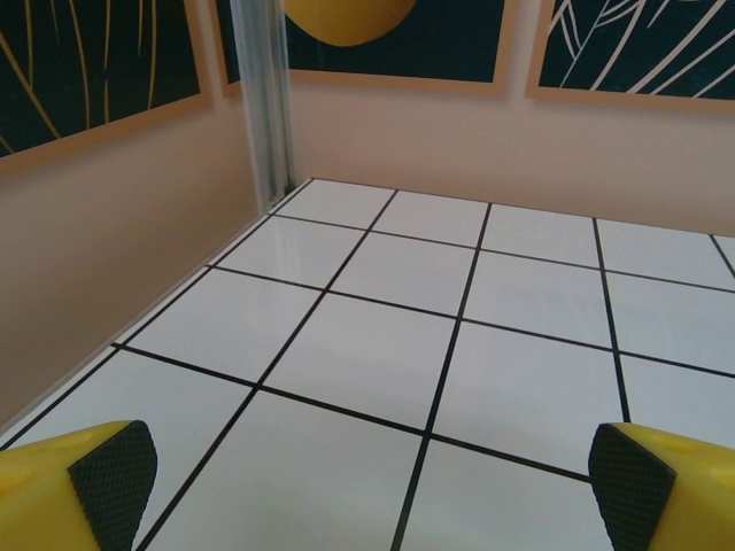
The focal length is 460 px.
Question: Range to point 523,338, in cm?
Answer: 30.0 centimeters

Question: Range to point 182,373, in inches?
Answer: 10.8 inches

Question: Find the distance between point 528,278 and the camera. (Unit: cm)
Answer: 35.6 centimeters

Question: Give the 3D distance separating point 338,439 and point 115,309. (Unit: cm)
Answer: 22.7 centimeters

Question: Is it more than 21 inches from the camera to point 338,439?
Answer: nope

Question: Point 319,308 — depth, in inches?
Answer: 12.9 inches

